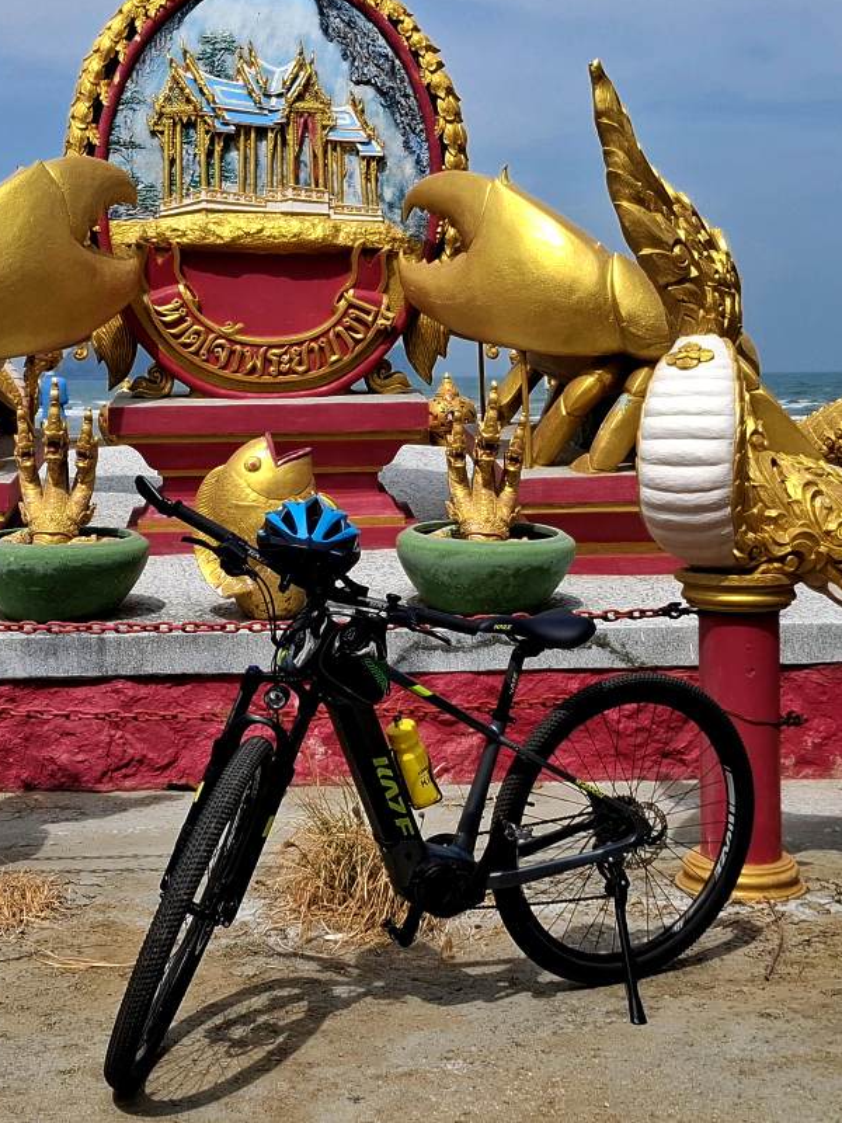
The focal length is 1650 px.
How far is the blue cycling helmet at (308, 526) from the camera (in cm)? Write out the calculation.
Opposite edges: (262, 520), (359, 532)
Actual span ~ 24.8 cm
Apparent span = sqrt((359 - 262)**2 + (532 - 520)**2) = 98 px
Depth = focal length * actual span / apparent span = 1650 * 24.8 / 98 = 417.6 cm
